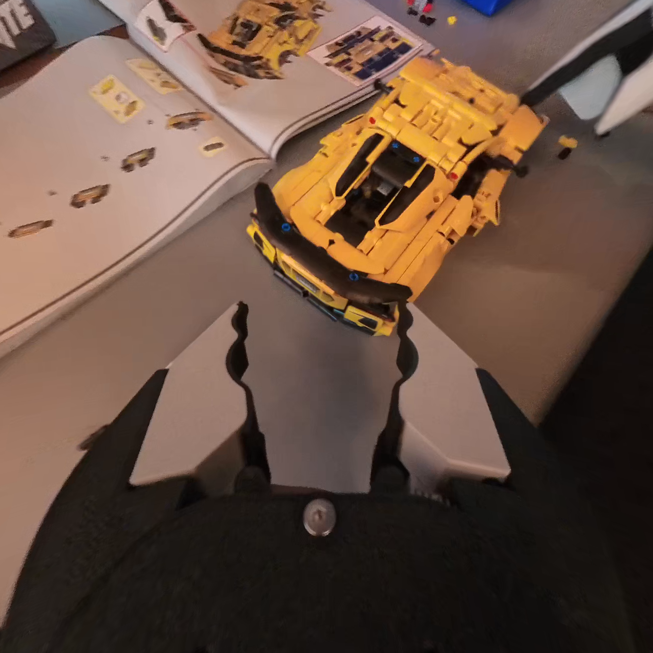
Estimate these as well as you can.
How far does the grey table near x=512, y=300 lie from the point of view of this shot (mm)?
It's 219 mm away.

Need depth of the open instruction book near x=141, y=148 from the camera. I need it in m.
The camera is 0.215 m from the open instruction book near x=141, y=148.

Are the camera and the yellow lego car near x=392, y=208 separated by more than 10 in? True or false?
False

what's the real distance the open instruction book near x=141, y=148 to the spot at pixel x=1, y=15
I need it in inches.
They're about 6.2 in apart.

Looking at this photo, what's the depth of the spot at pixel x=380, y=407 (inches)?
That's 7.2 in.

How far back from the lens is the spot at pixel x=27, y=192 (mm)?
Looks like 201 mm.

